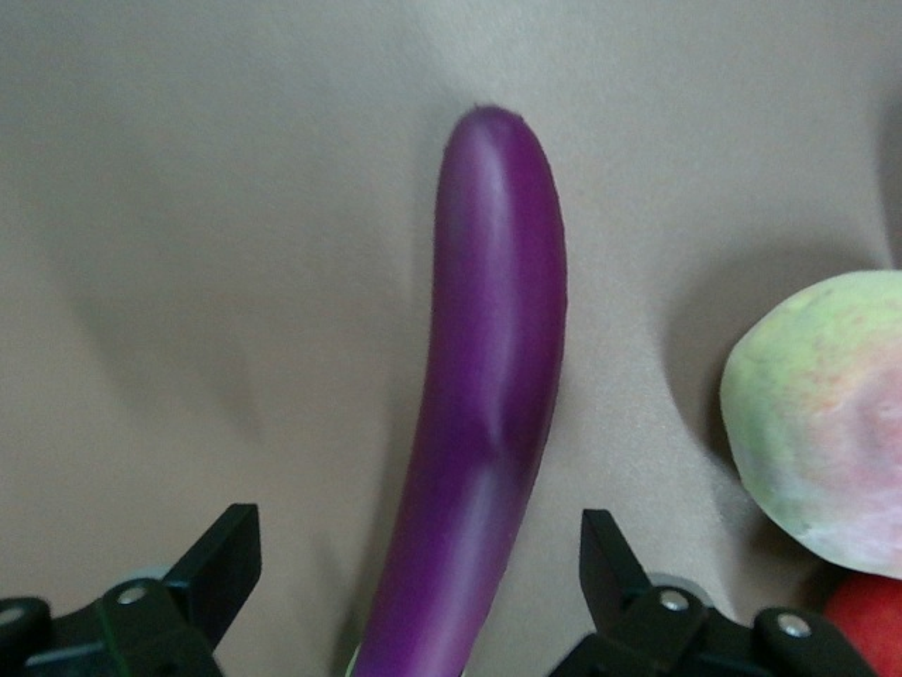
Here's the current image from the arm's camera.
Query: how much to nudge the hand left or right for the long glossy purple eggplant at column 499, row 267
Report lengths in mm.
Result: Approximately 22mm right.
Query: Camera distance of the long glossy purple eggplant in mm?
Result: The depth is 148mm.
